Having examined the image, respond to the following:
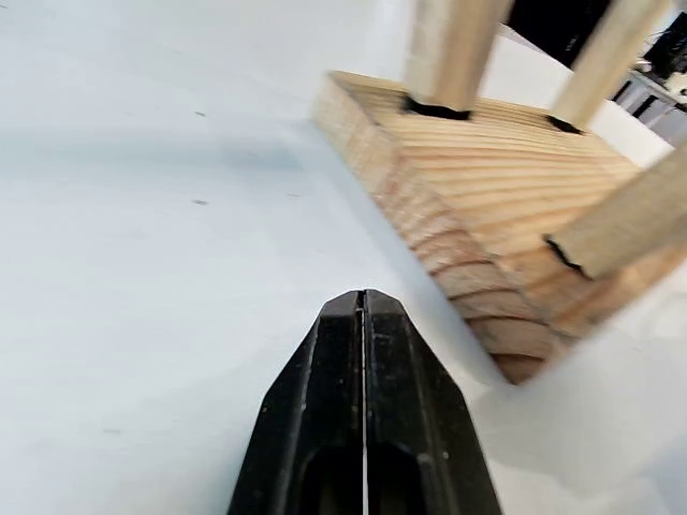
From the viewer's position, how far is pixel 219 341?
0.094m

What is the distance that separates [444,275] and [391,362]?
8.3 cm

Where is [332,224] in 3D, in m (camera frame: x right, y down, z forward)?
(-0.009, -0.024, 0.142)

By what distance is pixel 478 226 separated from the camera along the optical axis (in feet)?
0.431

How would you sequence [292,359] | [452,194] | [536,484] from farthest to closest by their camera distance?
[452,194] → [536,484] → [292,359]

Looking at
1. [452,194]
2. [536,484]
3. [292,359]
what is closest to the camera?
[292,359]

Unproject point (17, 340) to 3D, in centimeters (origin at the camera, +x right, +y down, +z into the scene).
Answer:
(-8.2, 1.5, 7.9)

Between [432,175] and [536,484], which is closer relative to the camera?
[536,484]

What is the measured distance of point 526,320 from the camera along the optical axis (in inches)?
4.52

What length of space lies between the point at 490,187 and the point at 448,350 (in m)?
0.090

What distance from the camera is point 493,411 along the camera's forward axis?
11.1cm

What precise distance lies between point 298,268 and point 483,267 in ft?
0.230

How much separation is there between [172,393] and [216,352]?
0.047 ft

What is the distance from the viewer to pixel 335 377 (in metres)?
0.062

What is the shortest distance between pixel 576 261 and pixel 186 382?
147 mm

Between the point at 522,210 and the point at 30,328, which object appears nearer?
the point at 30,328

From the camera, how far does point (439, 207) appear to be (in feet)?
0.447

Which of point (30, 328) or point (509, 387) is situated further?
point (509, 387)

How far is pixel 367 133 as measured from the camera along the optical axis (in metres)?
0.162

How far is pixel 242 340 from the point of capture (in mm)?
97

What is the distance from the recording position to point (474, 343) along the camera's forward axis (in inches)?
5.09

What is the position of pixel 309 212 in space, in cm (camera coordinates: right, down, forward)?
(-1.9, -2.9, 14.2)

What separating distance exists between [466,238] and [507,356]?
4.7 cm
